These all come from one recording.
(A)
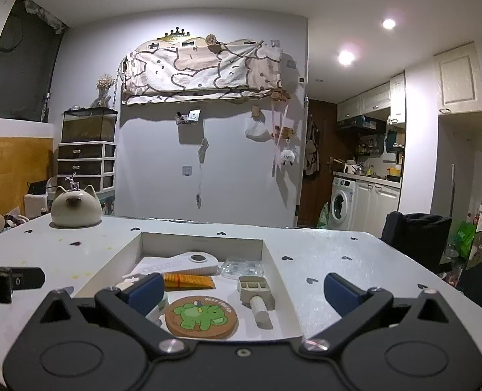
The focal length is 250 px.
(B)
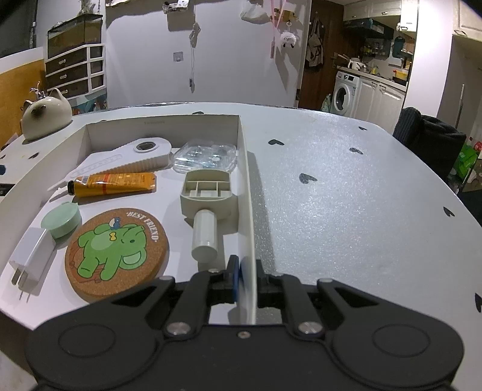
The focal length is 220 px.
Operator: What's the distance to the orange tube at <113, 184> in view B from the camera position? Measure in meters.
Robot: 0.22 meters
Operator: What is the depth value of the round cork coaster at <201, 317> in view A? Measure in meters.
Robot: 0.30 meters
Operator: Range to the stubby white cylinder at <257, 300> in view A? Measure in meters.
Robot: 0.33 meters
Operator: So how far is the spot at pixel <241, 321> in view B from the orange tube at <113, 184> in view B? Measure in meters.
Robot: 0.20 meters
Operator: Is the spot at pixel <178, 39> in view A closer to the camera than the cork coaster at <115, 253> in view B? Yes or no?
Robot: no
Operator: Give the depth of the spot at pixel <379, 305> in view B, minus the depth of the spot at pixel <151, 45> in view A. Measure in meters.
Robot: -1.25 meters
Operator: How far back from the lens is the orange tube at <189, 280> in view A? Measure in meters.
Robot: 0.39 meters
